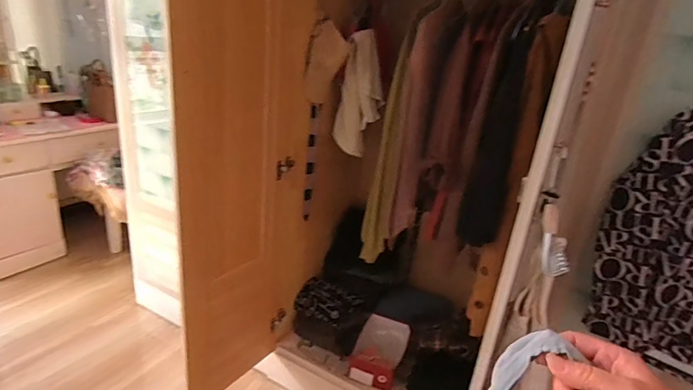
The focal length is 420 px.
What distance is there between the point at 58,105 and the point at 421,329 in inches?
88.31

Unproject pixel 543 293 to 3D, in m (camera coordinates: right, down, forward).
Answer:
(0.346, 0.172, 0.734)

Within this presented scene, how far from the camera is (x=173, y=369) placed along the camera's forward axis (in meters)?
1.714

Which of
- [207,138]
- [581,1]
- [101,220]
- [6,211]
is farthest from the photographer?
[101,220]

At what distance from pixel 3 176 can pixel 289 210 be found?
1.368m

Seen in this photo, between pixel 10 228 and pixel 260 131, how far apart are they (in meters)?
1.504

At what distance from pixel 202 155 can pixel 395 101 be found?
21.55 inches

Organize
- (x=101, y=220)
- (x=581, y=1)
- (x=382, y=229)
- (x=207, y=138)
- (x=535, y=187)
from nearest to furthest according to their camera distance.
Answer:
1. (x=581, y=1)
2. (x=535, y=187)
3. (x=207, y=138)
4. (x=382, y=229)
5. (x=101, y=220)

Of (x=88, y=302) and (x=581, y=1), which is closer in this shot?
(x=581, y=1)

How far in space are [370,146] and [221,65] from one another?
28.96 inches

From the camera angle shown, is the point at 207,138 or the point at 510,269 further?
the point at 207,138

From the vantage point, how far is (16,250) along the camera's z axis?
1.932 metres

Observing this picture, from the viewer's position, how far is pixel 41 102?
2.184 meters

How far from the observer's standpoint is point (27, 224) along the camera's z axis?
1.951m

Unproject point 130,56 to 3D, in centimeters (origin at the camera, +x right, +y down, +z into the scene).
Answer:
(-77.3, -49.7, 150.1)

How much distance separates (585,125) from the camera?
2.789 feet

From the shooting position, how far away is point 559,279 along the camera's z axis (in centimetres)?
102.0

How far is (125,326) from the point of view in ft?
6.050

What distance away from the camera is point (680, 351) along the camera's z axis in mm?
871

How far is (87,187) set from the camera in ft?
6.606

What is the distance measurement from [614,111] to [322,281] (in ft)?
3.738

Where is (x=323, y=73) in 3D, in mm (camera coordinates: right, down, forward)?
(-71, -379, 1310)

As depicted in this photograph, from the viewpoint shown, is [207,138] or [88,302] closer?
[207,138]
